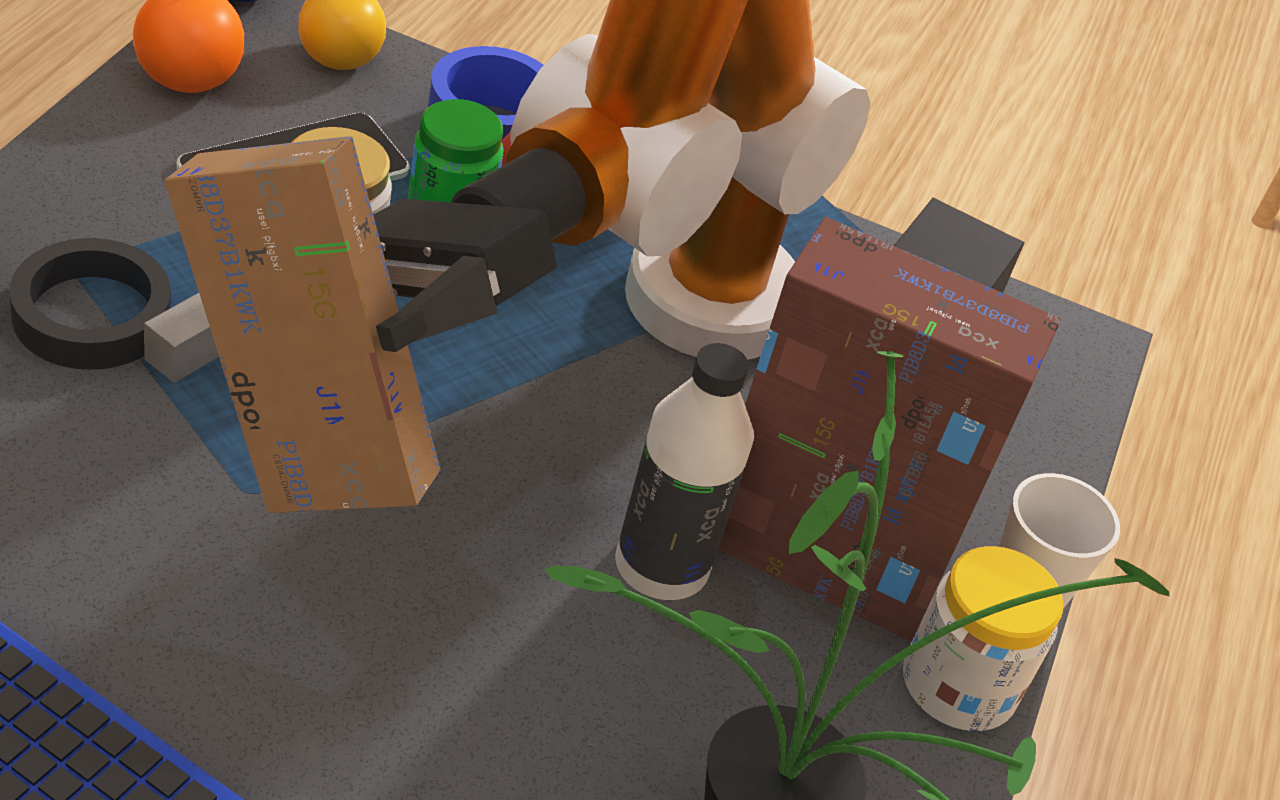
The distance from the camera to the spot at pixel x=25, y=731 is 978 mm.
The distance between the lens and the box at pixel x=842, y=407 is 1062 mm.
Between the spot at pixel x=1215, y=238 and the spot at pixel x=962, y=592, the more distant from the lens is the spot at pixel x=1215, y=238.
